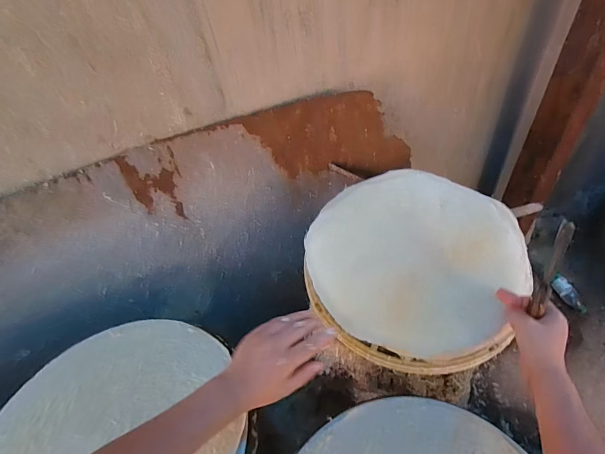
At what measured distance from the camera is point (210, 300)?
1035 mm

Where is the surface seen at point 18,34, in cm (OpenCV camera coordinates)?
(-40.2, -27.7, 55.7)

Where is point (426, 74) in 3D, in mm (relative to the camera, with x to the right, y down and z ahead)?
(315, -385, 861)

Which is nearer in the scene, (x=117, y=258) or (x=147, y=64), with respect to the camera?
(x=147, y=64)

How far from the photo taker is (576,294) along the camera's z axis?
133.8cm

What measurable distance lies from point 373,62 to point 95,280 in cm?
81.1

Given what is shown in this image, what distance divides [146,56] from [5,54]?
0.603ft

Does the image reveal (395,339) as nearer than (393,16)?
Yes

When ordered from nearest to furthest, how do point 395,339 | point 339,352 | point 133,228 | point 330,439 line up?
point 330,439 → point 395,339 → point 339,352 → point 133,228

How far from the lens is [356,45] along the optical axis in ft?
2.47

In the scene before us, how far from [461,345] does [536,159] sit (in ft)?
2.58

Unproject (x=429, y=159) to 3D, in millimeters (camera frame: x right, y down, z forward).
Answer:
(391, -207, 1042)

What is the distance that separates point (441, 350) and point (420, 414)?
0.10 metres

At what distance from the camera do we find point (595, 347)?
1247 mm

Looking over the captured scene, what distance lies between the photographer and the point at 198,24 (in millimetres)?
630

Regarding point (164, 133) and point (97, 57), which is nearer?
point (97, 57)

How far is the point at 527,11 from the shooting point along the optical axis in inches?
33.44

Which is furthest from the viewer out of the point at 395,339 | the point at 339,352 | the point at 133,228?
the point at 133,228

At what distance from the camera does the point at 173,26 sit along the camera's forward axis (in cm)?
61.9

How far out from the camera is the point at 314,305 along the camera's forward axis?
620mm

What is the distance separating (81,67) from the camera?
0.61 meters

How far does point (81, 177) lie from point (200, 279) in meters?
0.39

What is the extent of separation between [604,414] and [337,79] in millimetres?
1382
